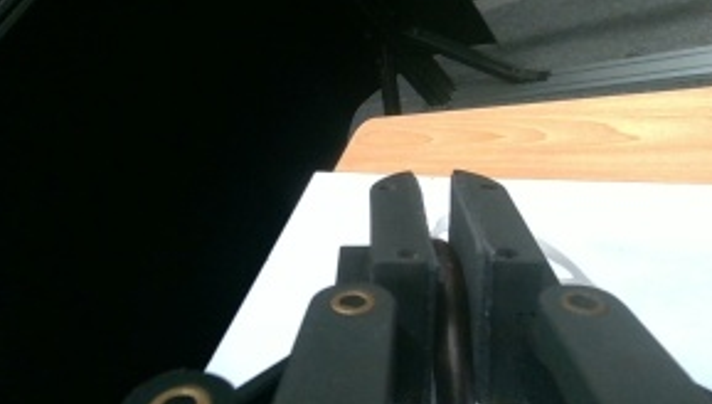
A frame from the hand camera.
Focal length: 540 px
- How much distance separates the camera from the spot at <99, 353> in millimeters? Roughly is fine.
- 1154 mm.
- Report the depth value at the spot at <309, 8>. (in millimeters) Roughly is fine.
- 1445 mm.
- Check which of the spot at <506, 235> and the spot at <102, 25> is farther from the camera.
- The spot at <102, 25>.
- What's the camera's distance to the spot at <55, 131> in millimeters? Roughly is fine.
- 1076 mm.
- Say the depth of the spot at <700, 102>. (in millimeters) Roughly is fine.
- 383 mm.
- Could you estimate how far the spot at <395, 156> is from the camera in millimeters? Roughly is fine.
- 611 mm.
